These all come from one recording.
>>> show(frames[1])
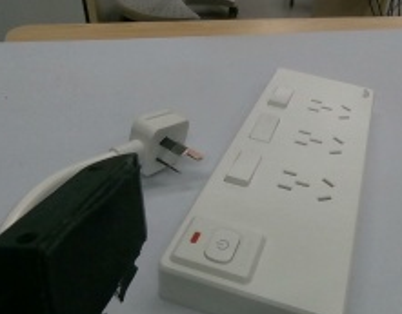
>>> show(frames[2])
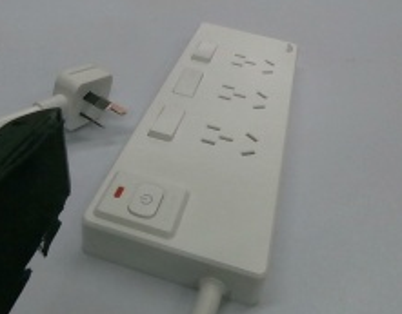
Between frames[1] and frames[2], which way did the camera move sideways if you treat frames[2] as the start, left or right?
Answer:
left
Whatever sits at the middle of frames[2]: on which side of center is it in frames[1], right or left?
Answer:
right
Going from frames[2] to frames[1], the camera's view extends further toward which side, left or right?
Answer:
left
